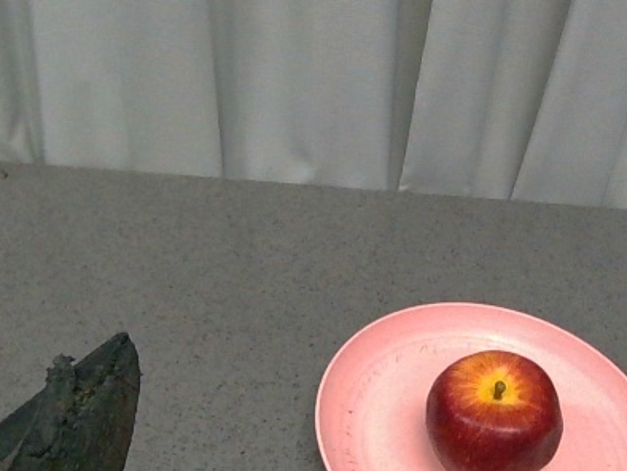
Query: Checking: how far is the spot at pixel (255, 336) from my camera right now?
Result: 20.3 in.
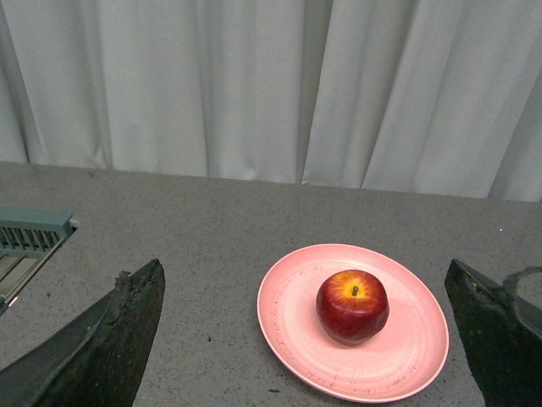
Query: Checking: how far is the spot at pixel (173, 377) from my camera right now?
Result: 14.1 in.
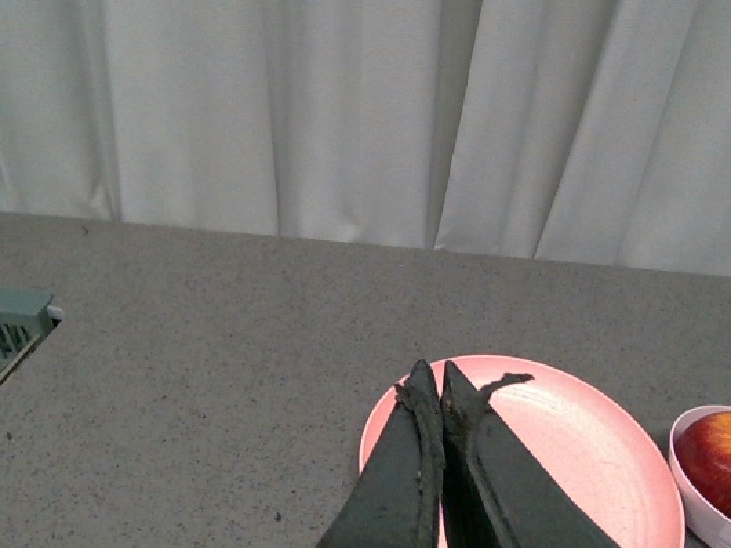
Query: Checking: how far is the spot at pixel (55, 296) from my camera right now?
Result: 23.4 in.
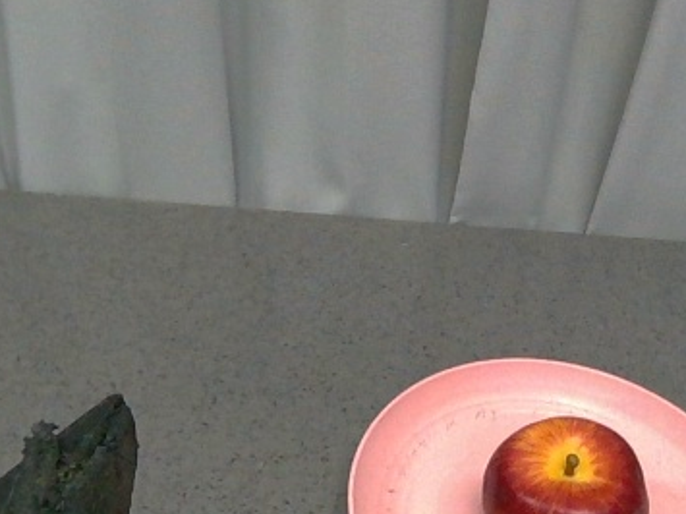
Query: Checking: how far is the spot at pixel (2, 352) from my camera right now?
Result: 21.8 in.
